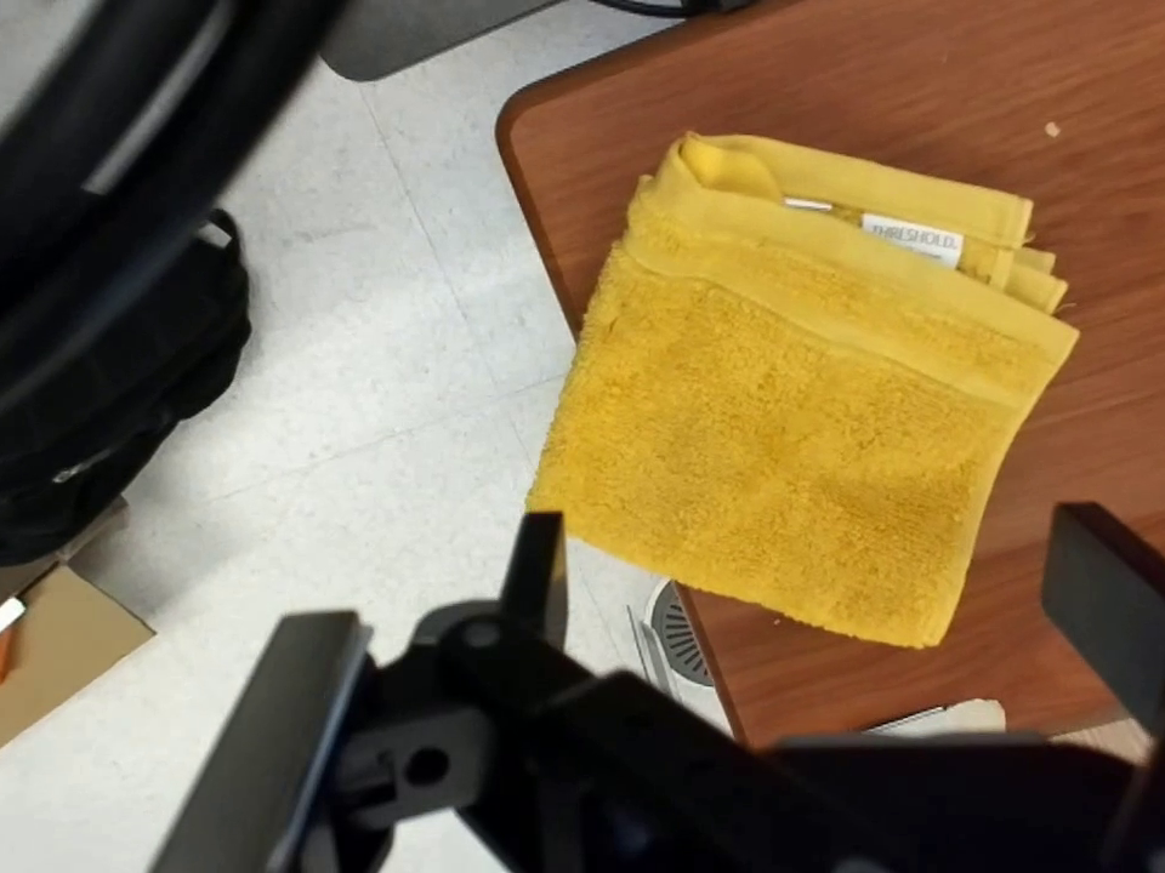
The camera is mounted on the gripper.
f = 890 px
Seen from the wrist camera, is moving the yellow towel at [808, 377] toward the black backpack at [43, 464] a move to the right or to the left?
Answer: left
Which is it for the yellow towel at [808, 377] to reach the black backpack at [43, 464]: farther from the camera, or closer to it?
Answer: farther
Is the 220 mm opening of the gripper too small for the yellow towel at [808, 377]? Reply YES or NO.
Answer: NO
